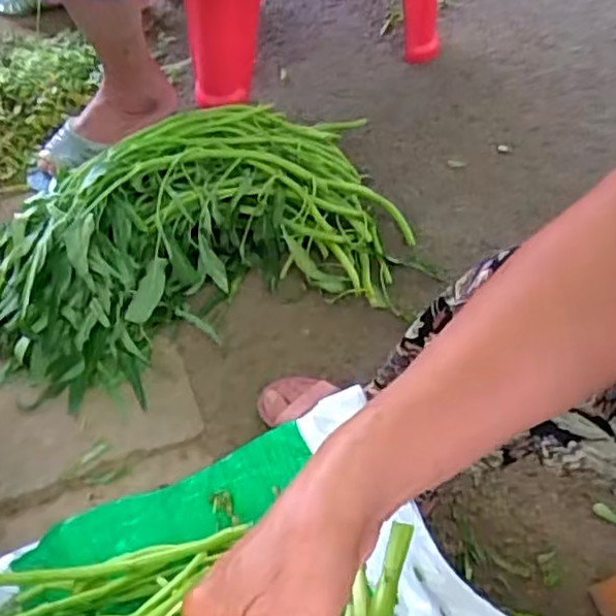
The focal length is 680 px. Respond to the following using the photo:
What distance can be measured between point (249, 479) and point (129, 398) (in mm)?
176

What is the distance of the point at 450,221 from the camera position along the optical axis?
949 mm

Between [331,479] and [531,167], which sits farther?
[531,167]

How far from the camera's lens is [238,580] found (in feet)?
0.883

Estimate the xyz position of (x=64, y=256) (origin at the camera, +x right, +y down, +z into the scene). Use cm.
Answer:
(-27.1, -5.7, 76.1)

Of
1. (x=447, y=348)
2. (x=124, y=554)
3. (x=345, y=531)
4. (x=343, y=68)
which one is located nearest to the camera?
(x=345, y=531)

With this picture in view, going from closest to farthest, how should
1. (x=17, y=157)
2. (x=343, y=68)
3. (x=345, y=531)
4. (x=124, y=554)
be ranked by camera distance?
(x=345, y=531), (x=124, y=554), (x=17, y=157), (x=343, y=68)

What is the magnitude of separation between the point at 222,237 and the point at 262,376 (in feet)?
0.610

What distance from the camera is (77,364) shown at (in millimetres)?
799

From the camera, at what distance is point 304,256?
0.873 metres

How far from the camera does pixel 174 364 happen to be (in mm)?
834

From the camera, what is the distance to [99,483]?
2.455ft

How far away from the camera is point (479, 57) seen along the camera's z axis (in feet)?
3.737

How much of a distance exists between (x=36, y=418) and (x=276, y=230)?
359 mm

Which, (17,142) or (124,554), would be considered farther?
(17,142)

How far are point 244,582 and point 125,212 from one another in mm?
594

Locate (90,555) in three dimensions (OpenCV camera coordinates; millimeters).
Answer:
(-222, 253, 703)

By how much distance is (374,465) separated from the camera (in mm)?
286

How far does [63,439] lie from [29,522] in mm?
93

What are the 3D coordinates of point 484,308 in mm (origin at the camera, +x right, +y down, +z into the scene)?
(81, 0, 314)

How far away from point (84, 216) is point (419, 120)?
0.543 m

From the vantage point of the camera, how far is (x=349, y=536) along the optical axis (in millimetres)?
274
